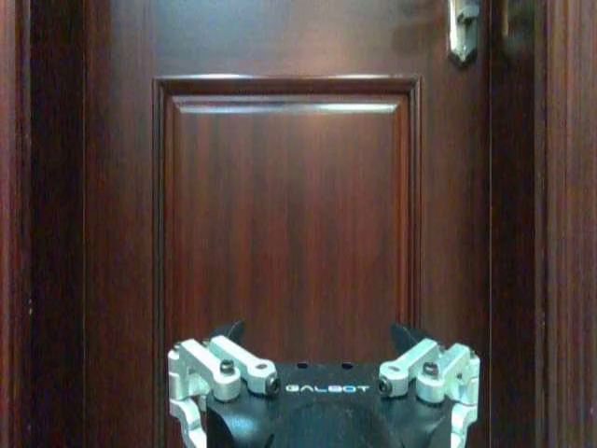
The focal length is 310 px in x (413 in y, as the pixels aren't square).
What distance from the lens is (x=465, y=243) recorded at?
497 millimetres

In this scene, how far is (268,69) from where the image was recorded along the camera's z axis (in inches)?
19.74

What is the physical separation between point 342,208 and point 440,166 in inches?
6.70

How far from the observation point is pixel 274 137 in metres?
0.502

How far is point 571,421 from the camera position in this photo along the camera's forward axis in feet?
1.247

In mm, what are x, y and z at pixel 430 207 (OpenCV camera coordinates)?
(214, -25, 498)

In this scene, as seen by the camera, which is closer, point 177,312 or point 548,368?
point 548,368

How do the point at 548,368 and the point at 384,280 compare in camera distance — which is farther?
the point at 384,280

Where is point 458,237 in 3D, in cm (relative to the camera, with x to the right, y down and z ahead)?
(26.0, 1.2, 49.7)

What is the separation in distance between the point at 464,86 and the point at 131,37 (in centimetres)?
55.5

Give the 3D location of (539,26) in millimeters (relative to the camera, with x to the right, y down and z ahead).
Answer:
(319, -202, 401)

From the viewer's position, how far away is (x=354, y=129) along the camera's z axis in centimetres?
50.2

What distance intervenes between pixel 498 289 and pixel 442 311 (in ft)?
0.279

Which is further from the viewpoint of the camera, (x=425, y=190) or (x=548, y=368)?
(x=425, y=190)

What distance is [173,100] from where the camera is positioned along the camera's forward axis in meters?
0.502

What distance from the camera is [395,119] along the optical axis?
50.2 cm

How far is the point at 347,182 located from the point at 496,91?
25.6 cm

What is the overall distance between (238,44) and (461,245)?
44.6 cm

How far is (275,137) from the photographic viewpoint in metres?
0.502

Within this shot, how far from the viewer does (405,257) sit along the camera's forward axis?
19.68 inches

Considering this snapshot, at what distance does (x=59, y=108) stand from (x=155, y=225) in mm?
182
